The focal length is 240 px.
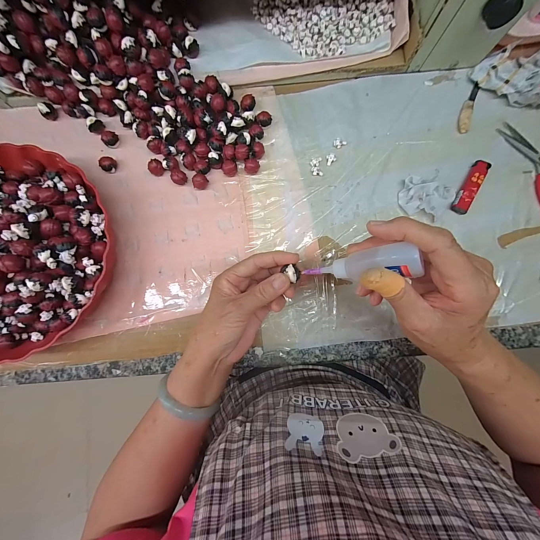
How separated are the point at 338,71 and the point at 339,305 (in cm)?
32.0

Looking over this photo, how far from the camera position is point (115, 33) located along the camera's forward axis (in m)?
0.287

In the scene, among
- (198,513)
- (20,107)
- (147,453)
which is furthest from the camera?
(20,107)

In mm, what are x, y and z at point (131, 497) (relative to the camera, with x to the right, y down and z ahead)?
(-131, 215, 224)

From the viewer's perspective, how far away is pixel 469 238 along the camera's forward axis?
1.011 feet

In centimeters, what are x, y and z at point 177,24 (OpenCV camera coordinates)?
(-12.4, -33.1, 31.8)

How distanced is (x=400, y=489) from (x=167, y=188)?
384mm

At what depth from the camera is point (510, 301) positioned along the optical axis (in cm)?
29.8

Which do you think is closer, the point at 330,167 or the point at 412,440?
the point at 412,440

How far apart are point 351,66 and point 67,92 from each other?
14.85 inches

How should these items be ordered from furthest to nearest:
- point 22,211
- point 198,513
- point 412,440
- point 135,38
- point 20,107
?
point 20,107 > point 135,38 > point 22,211 > point 412,440 > point 198,513

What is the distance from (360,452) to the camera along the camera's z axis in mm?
193

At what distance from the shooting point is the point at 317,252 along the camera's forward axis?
307mm

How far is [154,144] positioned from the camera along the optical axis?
309mm

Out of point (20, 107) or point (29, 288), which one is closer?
point (29, 288)

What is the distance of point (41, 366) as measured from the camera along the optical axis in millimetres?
303

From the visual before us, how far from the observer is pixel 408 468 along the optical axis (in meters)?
0.178

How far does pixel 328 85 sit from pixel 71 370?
0.519m

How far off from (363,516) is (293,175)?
0.330 m

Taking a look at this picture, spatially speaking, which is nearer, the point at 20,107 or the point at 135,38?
the point at 135,38

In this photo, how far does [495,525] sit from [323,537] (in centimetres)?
11.6

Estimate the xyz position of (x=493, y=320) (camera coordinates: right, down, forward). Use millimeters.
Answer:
(284, 64, 300)

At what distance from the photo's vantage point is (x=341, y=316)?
30.3 cm
